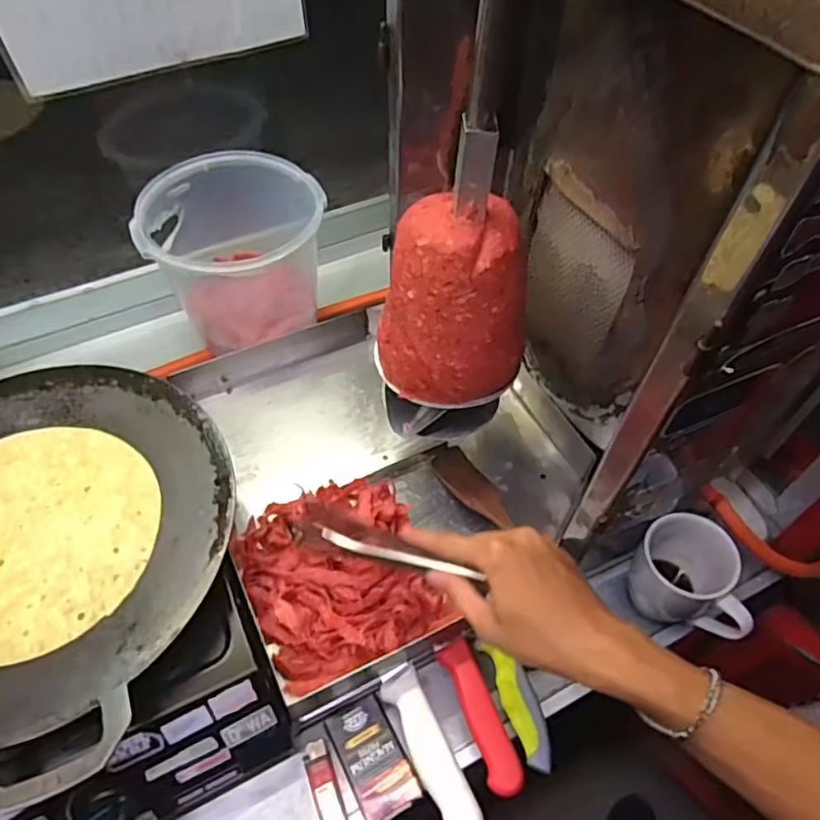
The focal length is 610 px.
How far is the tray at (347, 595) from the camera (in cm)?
60.0
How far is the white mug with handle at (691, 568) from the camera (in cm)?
58.7
